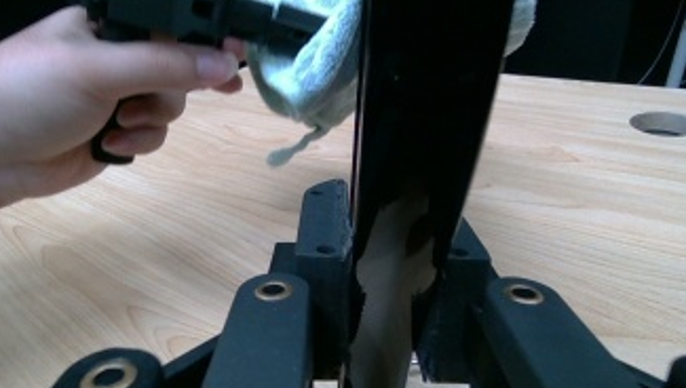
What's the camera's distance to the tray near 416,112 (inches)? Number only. 2.2
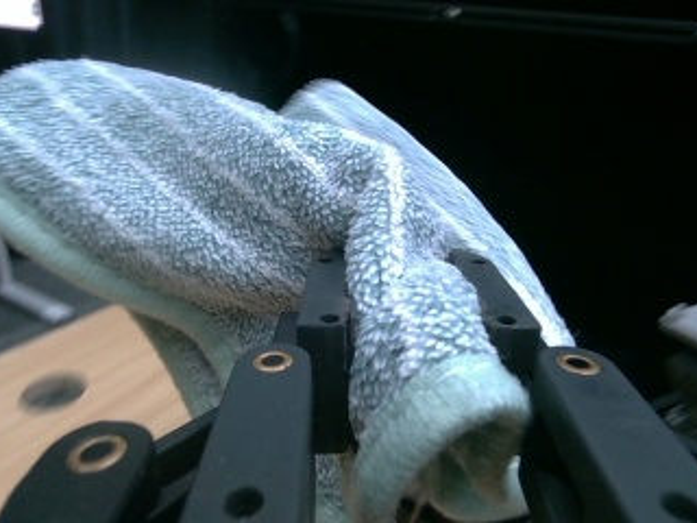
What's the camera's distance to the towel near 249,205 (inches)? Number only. 4.2
